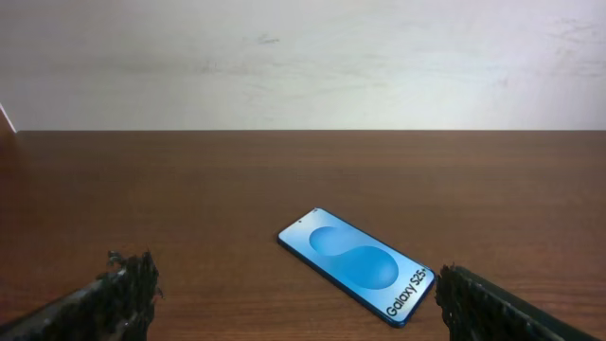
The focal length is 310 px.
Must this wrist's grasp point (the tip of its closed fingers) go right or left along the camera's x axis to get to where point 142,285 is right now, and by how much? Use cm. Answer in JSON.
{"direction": "left", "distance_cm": 4.7}

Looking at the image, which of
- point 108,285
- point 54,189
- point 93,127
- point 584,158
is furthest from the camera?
point 93,127

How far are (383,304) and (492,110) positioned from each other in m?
0.511

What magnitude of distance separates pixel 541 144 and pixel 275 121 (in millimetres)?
525

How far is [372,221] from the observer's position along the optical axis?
0.391 metres

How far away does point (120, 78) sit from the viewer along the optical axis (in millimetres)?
580

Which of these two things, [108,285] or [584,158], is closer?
[108,285]

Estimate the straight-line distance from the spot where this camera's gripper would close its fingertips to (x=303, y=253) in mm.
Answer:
241

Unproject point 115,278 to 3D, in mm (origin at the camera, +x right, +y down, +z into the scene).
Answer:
(-48, 28, 78)

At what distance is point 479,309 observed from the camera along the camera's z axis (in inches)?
3.08

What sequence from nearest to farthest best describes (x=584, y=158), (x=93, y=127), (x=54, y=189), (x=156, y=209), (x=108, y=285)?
1. (x=108, y=285)
2. (x=156, y=209)
3. (x=54, y=189)
4. (x=584, y=158)
5. (x=93, y=127)

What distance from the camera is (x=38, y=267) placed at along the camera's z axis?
321 mm

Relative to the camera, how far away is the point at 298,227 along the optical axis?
36.7cm

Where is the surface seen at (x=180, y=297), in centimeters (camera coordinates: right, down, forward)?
(-11.6, 12.0, 28.9)

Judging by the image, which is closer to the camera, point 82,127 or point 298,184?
point 298,184

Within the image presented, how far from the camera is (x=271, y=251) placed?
1.125 feet

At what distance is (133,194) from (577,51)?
0.792m

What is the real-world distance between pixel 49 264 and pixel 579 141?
87.8 centimetres

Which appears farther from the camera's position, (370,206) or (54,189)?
(54,189)

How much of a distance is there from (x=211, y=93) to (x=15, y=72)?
0.369 m

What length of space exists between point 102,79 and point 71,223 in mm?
324

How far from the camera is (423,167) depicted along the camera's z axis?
51.4cm

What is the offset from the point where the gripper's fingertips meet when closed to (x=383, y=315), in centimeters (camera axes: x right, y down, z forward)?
(7.1, 9.3, 17.2)

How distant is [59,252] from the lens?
13.42 inches

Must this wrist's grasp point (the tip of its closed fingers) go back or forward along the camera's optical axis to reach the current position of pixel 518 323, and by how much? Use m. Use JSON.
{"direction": "back", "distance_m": 0.029}

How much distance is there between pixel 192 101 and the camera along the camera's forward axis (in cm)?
60.2

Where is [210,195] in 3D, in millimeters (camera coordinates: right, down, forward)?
(-133, 35, 440)
